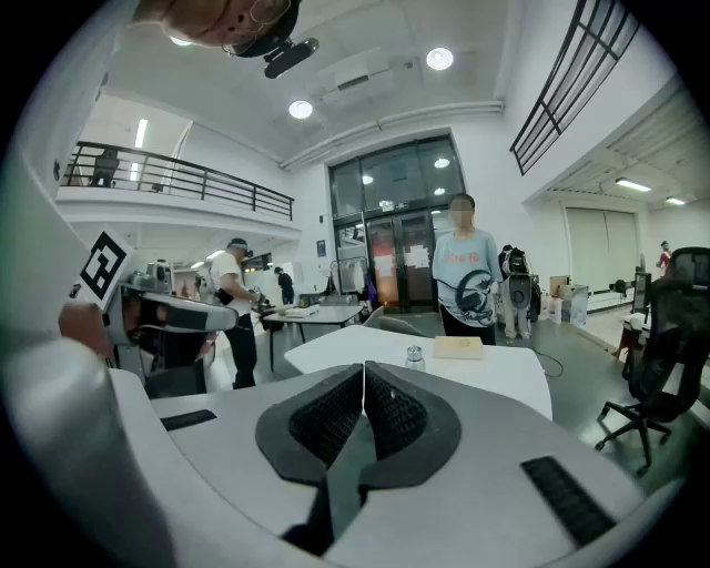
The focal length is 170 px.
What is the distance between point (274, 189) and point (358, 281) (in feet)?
10.697

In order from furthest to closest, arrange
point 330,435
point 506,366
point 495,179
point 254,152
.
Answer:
point 254,152 > point 495,179 > point 506,366 > point 330,435

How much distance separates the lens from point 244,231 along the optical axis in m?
2.937

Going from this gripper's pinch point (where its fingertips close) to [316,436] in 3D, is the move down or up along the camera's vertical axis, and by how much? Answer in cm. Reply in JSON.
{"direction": "down", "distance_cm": 2.0}

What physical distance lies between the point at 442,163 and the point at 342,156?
2.422m

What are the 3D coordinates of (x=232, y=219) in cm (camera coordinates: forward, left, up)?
(265.8, 252.3, 129.3)

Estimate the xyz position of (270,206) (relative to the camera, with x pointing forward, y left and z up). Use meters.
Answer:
(3.632, 2.283, 1.953)

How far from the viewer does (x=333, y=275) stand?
398.8 cm

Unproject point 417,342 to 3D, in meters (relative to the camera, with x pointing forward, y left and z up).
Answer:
(0.723, -0.252, -0.259)

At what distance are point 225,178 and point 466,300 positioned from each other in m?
4.320

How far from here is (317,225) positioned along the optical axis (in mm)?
4055

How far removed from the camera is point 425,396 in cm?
6.6

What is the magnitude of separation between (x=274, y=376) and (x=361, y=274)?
271.3cm

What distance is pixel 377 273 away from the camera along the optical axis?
12.824 feet

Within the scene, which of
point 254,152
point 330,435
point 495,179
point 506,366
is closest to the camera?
point 330,435

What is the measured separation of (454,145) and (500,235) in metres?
2.168

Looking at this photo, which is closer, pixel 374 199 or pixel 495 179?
pixel 495 179

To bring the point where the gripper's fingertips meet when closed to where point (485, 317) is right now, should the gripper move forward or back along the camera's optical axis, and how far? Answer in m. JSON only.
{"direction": "forward", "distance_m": 0.775}

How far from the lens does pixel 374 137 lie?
10.336ft

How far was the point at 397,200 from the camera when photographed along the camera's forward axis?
3515mm

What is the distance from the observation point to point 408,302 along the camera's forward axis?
370.3 centimetres

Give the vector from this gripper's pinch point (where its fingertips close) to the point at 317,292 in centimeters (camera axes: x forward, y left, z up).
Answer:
(388.8, 107.2, -11.3)

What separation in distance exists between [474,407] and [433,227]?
3.830 metres

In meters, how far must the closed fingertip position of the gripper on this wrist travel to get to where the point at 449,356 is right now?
0.594

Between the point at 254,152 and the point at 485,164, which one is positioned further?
the point at 254,152

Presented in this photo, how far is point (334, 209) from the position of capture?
4098mm
